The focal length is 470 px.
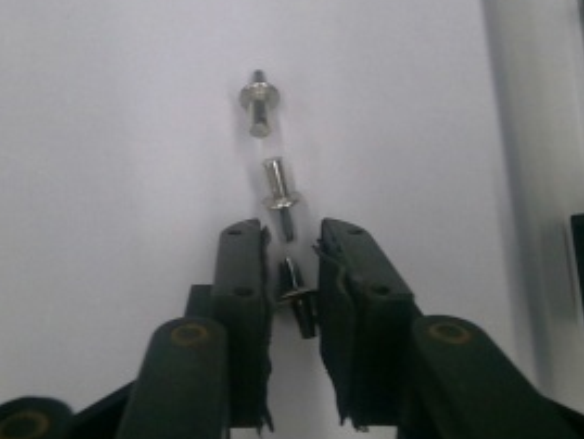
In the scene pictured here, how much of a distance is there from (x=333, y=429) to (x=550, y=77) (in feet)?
0.321

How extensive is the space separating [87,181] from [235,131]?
3.7 centimetres

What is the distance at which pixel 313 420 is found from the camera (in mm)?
113

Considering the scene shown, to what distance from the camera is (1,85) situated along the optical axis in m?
0.107

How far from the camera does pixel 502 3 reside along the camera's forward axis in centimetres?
11.5

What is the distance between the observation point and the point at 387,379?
2.93 inches

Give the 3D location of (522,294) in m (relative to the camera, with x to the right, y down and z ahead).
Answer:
(0.054, 0.018, 0.117)

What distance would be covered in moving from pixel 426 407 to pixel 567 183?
79 mm

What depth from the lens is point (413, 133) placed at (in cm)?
11.4

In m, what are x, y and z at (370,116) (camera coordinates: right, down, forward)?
(0.018, -0.024, 0.113)

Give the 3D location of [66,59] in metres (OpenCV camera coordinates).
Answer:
(-0.054, -0.038, 0.108)

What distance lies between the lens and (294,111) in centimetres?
11.2

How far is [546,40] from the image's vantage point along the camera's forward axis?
0.116 meters

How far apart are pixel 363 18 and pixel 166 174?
0.059 metres

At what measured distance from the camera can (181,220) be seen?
4.33 inches

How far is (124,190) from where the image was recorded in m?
0.109

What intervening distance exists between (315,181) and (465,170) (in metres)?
0.035

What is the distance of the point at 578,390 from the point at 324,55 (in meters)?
0.100
